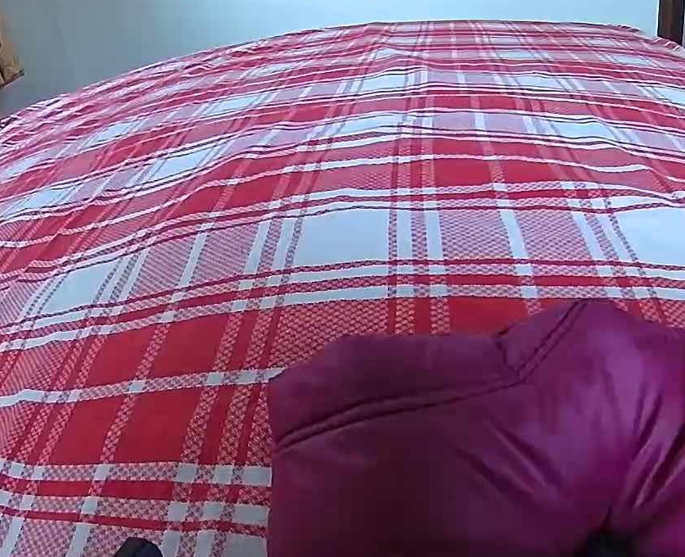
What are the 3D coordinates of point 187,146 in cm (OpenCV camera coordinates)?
(-14.0, -12.6, 43.8)

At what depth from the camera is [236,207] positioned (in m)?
0.299

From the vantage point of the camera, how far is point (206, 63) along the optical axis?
829mm

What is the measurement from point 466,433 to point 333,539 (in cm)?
3.4

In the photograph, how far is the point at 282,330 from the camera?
0.673 feet

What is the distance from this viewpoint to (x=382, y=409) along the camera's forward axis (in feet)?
0.318

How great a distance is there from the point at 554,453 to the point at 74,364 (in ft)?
0.715

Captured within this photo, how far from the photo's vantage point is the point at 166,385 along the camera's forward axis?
7.59 inches

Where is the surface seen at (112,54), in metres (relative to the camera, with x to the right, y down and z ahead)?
(-0.980, -1.024, 1.882)

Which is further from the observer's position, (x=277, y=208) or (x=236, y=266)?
(x=277, y=208)

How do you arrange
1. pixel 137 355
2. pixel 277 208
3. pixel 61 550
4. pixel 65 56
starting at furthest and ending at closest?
pixel 65 56 → pixel 277 208 → pixel 137 355 → pixel 61 550

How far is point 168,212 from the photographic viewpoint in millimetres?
322

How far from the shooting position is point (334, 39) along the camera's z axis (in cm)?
85.8

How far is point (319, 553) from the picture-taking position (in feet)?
0.292

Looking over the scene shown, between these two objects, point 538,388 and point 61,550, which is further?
point 61,550

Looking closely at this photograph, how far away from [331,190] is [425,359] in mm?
203

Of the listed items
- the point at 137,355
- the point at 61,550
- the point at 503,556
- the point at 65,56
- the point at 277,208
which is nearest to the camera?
the point at 503,556

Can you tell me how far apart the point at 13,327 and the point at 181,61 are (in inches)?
36.46

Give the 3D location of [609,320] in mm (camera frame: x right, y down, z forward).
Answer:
(57, 7, 97)

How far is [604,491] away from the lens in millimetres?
89

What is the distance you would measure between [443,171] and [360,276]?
10.9 cm

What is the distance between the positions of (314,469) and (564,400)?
0.052 metres

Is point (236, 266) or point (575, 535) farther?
point (236, 266)
